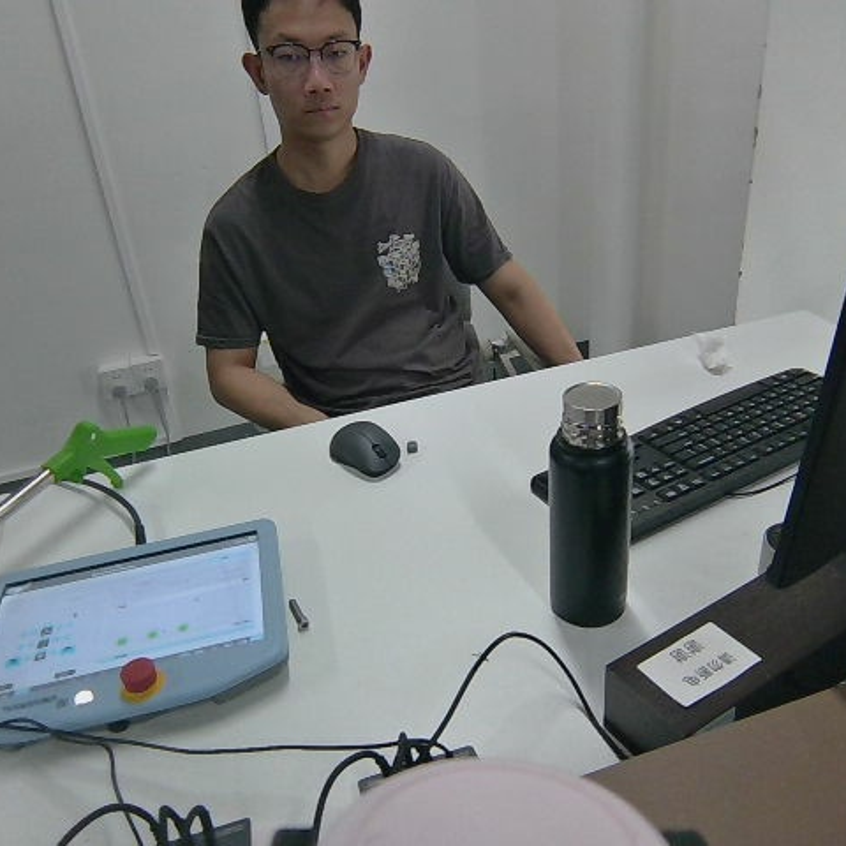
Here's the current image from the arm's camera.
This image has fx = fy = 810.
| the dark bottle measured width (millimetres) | 68 |
